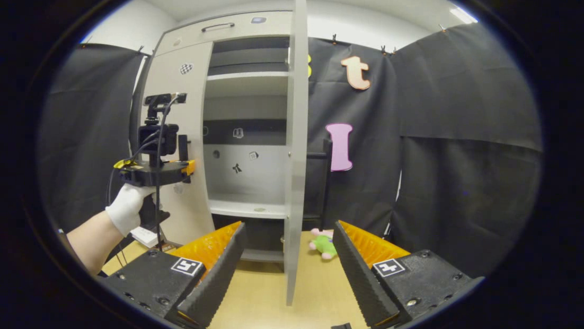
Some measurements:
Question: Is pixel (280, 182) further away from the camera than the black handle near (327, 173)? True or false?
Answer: True

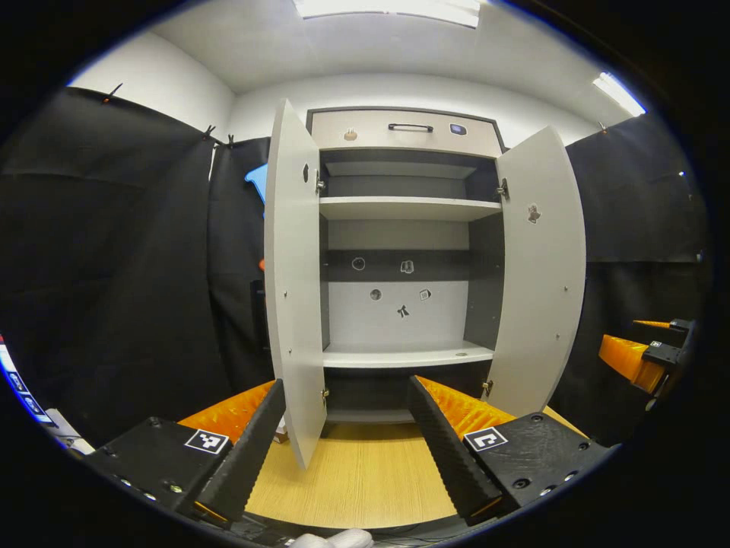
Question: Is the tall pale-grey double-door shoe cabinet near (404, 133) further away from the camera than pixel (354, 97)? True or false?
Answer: False

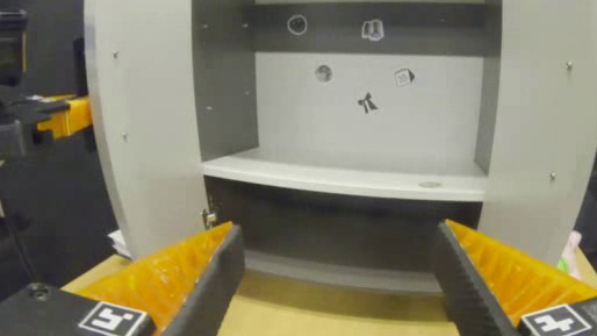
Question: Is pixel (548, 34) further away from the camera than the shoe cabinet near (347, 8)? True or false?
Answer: False

